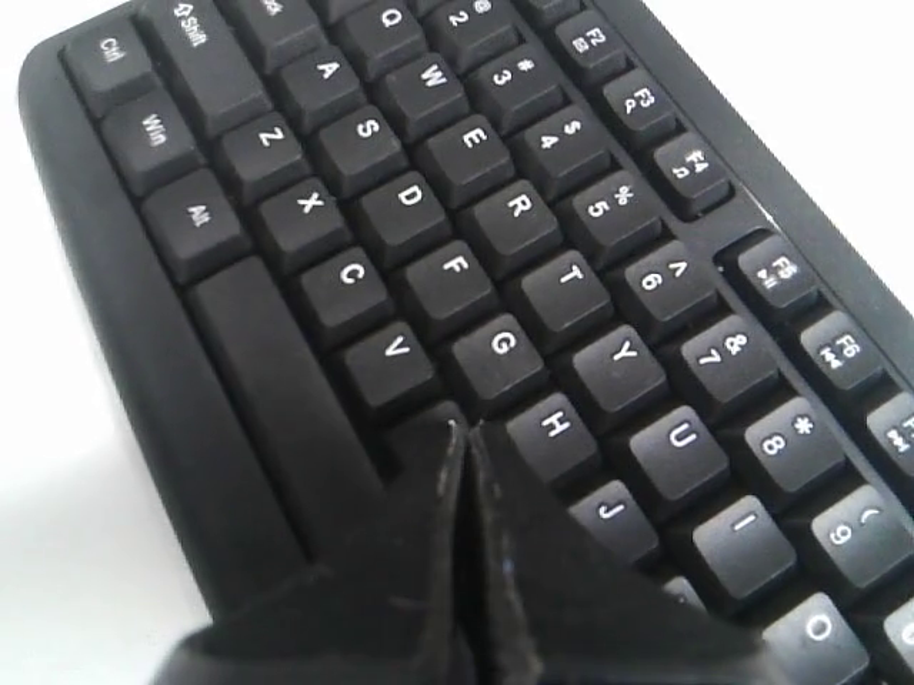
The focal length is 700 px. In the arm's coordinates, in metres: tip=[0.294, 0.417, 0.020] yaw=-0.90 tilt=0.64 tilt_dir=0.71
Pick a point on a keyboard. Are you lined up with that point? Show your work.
Keyboard: pixel (360, 224)
Spot straight below the gripper: (464, 511)
Offset right in the picture ≈ -0.023 m
Offset up in the picture ≈ 0.059 m
Picture right, in the arm's axes = (cos(yaw), sin(yaw)) = (cos(-0.90), sin(-0.90)) = (0.622, -0.783)
Picture up, in the arm's axes = (-sin(yaw), cos(yaw)) = (0.783, 0.622)
Move = offset right × picture right + offset up × picture up = -0.023 × (0.622, -0.783) + 0.059 × (0.783, 0.622) = (0.032, 0.055) m
Goal = tip + move = (0.294, 0.417) + (0.032, 0.055) = (0.326, 0.472) m
Length of the move = √(0.032² + 0.055²) = 0.064 m
Lined up (within 0.02 m)? 0.064 ≥ 0.02, so no
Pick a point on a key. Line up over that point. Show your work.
Key: pixel (197, 46)
Spot straight below the gripper: (464, 511)
Offset right in the picture ≈ -0.063 m
Offset up in the picture ≈ 0.102 m
Picture right, in the arm's axes = (cos(yaw), sin(yaw)) = (cos(-0.90), sin(-0.90)) = (0.622, -0.783)
Picture up, in the arm's axes = (-sin(yaw), cos(yaw)) = (0.783, 0.622)
Move = offset right × picture right + offset up × picture up = -0.063 × (0.622, -0.783) + 0.102 × (0.783, 0.622) = (0.041, 0.113) m
Goal = tip + move = (0.294, 0.417) + (0.041, 0.113) = (0.335, 0.530) m
Length of the move = √(0.041² + 0.113²) = 0.120 m
Lined up to begin with (within 0.02 m)? 0.120 ≥ 0.02, so no
